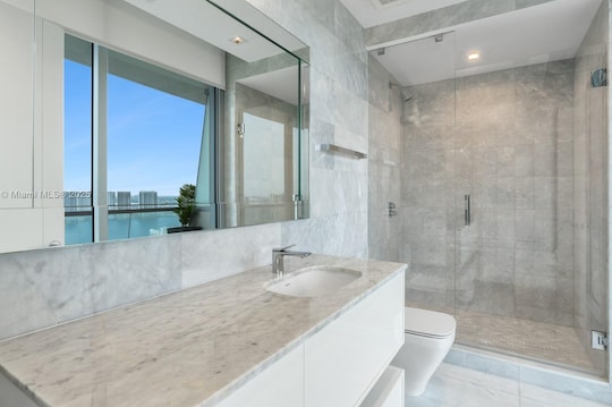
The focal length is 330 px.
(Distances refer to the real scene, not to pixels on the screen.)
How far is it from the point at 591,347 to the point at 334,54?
2.51 m

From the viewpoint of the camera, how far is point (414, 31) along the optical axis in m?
2.48

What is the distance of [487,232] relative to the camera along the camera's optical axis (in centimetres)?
281

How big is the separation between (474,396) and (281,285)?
151 cm

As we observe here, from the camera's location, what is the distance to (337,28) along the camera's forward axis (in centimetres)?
225

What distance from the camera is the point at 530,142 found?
2.67 metres

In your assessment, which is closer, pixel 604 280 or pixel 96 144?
pixel 96 144

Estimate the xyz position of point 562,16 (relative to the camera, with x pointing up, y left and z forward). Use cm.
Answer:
(124, -170, 214)

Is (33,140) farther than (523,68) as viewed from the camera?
No

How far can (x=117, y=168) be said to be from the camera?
3.22 ft

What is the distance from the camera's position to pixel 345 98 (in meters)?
2.36

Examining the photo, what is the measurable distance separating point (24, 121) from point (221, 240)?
0.76 m

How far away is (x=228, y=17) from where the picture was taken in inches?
54.1

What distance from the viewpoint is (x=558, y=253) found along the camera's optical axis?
2.57 m

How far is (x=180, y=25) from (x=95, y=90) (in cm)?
44

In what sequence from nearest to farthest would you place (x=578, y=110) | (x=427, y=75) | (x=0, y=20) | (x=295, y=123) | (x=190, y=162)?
(x=0, y=20) < (x=190, y=162) < (x=295, y=123) < (x=578, y=110) < (x=427, y=75)

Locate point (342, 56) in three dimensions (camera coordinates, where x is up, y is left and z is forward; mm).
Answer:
(1050, -263, 2328)

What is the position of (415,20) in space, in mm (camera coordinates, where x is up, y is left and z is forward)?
(1387, -831, 2474)

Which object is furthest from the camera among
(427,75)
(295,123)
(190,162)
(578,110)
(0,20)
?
(427,75)

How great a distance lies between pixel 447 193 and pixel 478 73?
1.01 m

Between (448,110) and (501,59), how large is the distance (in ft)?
1.80

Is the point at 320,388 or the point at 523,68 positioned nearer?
the point at 320,388

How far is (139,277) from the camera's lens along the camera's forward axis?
3.56 ft
